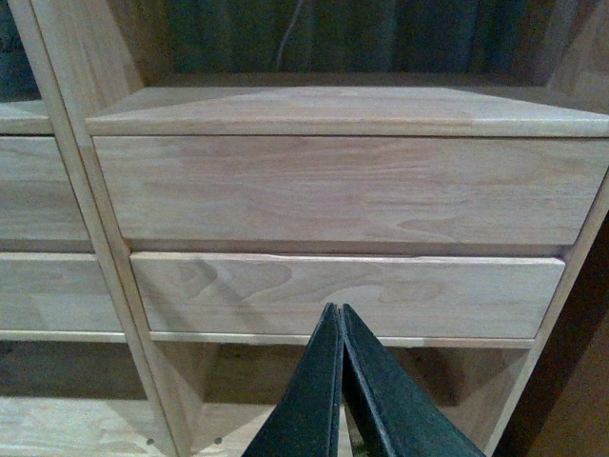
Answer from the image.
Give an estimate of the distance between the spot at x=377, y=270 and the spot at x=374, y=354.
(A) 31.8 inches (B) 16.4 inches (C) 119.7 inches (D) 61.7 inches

(B)

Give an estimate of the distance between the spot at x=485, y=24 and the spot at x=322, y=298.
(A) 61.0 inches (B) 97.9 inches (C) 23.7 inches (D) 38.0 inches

(C)

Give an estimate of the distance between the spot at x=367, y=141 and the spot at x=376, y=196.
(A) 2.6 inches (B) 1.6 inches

(A)

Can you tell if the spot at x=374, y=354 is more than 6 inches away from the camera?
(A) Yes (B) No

(B)

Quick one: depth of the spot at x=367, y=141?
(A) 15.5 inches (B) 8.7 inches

(A)

